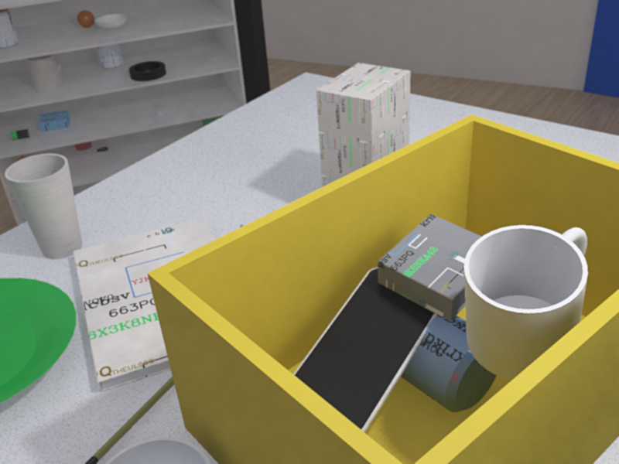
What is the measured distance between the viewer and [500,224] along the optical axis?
71.6 centimetres

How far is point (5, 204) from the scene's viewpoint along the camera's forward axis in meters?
2.259

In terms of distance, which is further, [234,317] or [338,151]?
[338,151]

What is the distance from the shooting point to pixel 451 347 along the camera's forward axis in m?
0.556

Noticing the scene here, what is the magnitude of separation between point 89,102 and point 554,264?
78.11 inches

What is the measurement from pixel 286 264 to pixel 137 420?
19.3 centimetres

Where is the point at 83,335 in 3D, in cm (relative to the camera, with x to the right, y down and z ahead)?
(-23.5, 10.8, 70.9)

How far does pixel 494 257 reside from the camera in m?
0.539

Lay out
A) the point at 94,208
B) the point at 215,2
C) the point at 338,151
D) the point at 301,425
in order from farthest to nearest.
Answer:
1. the point at 215,2
2. the point at 94,208
3. the point at 338,151
4. the point at 301,425

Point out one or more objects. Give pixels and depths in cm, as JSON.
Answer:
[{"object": "cup", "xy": [47, 203], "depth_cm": 78.1}, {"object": "pencil", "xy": [130, 423], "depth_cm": 59.7}, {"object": "box", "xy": [429, 266], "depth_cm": 58.2}, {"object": "phone", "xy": [365, 350], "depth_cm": 56.4}]

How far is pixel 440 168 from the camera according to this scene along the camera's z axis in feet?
2.235

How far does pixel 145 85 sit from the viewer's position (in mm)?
1964

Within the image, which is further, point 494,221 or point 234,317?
point 494,221

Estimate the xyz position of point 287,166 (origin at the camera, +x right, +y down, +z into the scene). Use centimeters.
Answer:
(-3.2, -9.6, 99.4)

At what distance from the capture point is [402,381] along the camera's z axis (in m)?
0.621

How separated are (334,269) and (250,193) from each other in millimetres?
333

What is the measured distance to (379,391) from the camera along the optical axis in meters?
0.538

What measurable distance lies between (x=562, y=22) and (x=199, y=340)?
256.9cm
